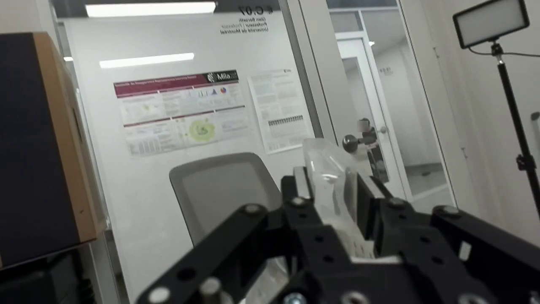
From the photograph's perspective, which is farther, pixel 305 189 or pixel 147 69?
pixel 147 69

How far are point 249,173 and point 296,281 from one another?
1123 millimetres

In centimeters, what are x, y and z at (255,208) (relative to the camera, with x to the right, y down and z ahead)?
(-0.5, 2.2, 11.8)

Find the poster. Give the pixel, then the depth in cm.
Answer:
(181, 114), 204.9 cm

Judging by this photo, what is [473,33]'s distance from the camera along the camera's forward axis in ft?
2.664

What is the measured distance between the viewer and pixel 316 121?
1.557 m

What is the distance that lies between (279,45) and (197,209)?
1594mm

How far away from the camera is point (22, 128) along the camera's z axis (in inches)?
27.92

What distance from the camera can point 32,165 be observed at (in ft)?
2.324

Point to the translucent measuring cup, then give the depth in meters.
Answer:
(326,169), 0.166 meters

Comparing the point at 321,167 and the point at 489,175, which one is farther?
the point at 489,175

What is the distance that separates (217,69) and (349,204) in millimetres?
2085

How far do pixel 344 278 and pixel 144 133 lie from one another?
205.7 centimetres

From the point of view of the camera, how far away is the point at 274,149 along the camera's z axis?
2.260m

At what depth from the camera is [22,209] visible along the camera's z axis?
69.2cm

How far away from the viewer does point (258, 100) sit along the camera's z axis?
222.3cm

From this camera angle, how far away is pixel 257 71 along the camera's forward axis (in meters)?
2.220

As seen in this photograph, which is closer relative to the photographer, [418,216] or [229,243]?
[229,243]

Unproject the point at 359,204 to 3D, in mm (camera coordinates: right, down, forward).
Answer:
(45, 27, 156)
